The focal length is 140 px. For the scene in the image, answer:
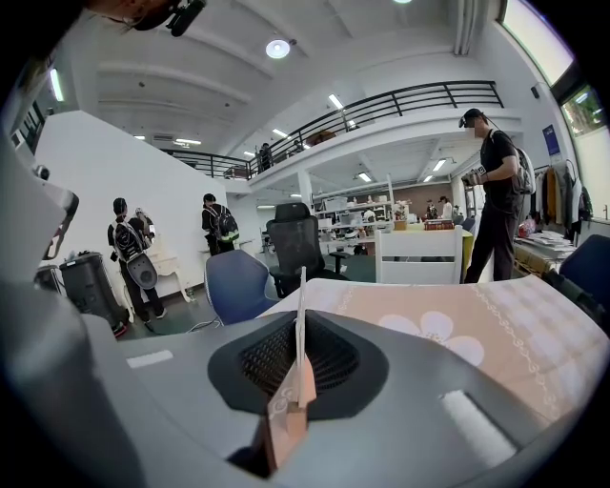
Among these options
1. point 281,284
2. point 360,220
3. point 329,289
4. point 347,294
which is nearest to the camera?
point 347,294

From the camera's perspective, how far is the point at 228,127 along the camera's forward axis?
4.766 m

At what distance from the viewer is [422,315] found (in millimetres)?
207

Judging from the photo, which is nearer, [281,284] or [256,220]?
[281,284]

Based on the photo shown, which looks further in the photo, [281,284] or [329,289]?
[281,284]

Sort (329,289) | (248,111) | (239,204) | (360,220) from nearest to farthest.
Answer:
(329,289), (360,220), (248,111), (239,204)

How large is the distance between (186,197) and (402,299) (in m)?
3.150

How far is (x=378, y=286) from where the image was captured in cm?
35.6

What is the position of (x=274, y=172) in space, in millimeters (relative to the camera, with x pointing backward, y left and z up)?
(-3987, 868, 2036)

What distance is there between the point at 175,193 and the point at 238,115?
4671 mm

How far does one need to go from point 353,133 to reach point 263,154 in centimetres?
328.1

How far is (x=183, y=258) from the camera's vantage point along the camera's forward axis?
205.2 centimetres

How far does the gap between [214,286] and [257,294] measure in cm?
31.7

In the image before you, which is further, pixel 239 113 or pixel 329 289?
pixel 239 113

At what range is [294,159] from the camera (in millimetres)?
3493

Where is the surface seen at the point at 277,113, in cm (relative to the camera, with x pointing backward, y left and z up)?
(-386.2, 88.6, 425.8)

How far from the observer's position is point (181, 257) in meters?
2.023

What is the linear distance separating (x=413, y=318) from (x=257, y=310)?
90.5cm

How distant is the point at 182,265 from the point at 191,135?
6.432 m

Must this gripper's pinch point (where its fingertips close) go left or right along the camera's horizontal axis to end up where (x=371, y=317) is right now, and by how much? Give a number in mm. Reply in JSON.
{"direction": "right", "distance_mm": 139}

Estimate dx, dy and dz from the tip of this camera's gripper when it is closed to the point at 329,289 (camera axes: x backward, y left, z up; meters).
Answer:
(-0.289, -0.079, -0.086)

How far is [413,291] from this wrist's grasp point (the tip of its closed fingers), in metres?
0.338

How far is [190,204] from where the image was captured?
2.198m

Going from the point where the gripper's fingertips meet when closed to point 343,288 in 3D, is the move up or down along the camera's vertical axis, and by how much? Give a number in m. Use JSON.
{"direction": "down", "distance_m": 0.082}

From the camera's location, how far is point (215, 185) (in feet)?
8.760

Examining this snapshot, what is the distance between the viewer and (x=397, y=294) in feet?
0.967

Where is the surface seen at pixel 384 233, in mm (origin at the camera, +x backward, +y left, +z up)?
(-569, -344, 28)
